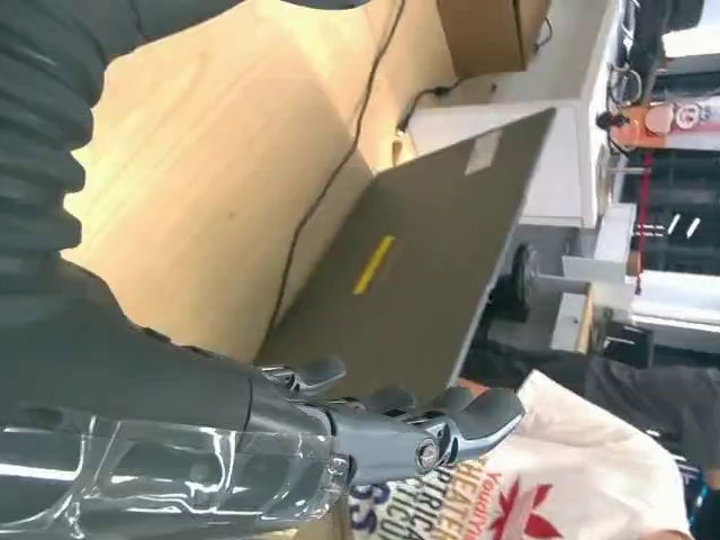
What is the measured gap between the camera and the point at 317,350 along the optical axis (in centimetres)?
43.1

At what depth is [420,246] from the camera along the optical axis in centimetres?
42.2

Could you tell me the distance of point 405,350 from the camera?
1.147 ft

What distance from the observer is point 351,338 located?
16.08 inches

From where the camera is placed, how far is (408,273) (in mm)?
408

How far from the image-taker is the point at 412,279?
0.399 meters

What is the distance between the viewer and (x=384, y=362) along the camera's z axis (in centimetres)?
35.8

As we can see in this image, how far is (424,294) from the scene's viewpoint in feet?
1.235

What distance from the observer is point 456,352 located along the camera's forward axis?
1.024 ft
